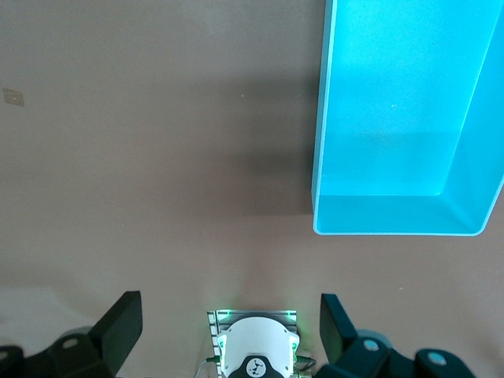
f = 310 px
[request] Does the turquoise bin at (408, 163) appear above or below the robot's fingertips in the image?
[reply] above
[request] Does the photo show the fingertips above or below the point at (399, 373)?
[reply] above
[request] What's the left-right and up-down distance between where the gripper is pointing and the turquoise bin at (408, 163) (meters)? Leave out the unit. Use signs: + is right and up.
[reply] +0.263, +0.065
